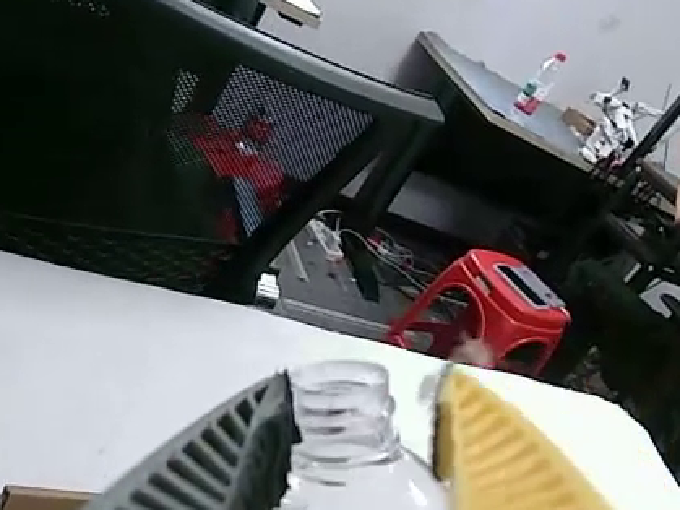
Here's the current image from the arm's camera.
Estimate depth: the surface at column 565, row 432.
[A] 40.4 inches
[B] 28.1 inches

B

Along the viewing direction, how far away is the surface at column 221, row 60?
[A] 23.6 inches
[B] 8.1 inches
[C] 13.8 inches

A

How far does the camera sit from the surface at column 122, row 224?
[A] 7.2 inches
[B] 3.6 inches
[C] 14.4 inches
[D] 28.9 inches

D

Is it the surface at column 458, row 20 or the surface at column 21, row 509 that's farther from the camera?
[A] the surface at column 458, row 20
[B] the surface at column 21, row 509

A

